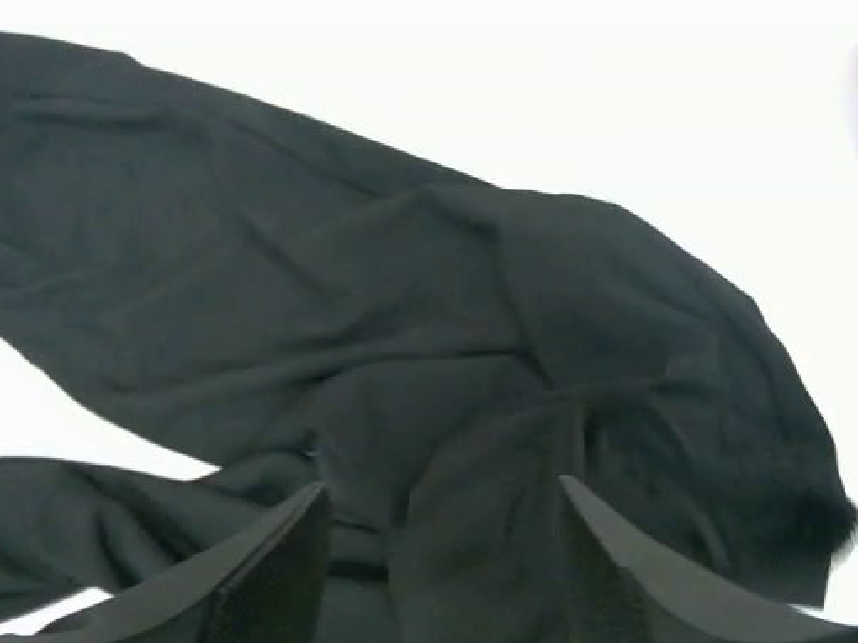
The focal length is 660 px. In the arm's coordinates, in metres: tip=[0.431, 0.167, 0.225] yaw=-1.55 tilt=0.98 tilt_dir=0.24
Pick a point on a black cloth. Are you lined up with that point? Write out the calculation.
Black cloth: pixel (295, 302)
Going straight down, the gripper lands at: (576, 472)
Gap right in the image ≈ -0.161 m
Gap up in the image ≈ 0.101 m
Image right, in the arm's axes = (cos(yaw), sin(yaw)) = (cos(-1.55), sin(-1.55)) = (0.021, -1.000)
Image up, in the arm's axes = (-sin(yaw), cos(yaw)) = (1.000, 0.021)
Move = gap right · image right + gap up · image up = -0.161 · (0.021, -1.000) + 0.101 · (1.000, 0.021) = (0.098, 0.163) m
Target = tip + move = (0.431, 0.167) + (0.098, 0.163) = (0.529, 0.330) m
Length of the move = √(0.098² + 0.163²) = 0.190 m
Lined up (within 0.02 m)? 0.190 ≥ 0.02, so no
